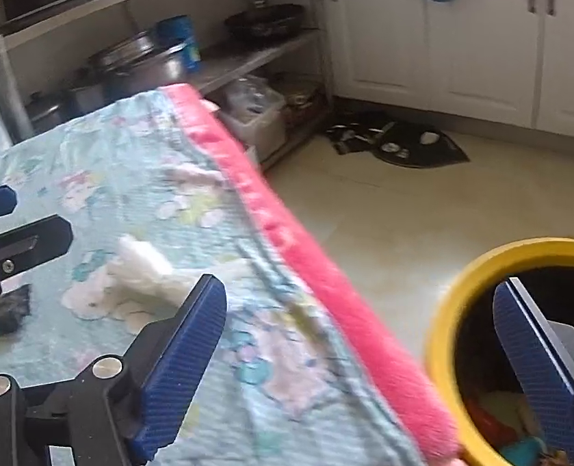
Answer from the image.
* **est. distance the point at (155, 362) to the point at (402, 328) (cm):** 91.3
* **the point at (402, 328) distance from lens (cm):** 92.8
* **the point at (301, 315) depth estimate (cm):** 31.1
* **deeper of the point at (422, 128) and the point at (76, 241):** point at (422, 128)
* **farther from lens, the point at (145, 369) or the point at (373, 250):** point at (373, 250)
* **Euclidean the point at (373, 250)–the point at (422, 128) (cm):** 64.8
